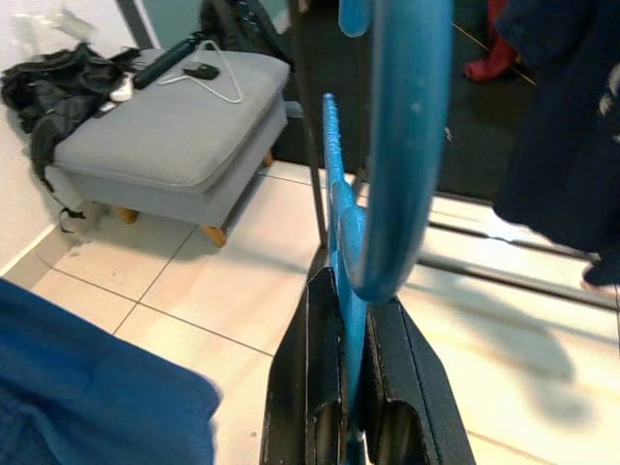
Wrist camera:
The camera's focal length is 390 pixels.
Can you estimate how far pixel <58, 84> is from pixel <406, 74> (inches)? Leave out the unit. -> 45.0
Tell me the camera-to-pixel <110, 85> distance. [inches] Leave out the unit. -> 40.2
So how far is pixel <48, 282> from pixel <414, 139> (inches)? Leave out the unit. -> 53.8
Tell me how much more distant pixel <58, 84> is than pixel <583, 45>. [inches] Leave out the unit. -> 18.5
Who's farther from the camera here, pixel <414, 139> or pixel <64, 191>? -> pixel <64, 191>
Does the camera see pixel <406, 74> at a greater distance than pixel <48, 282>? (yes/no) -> No
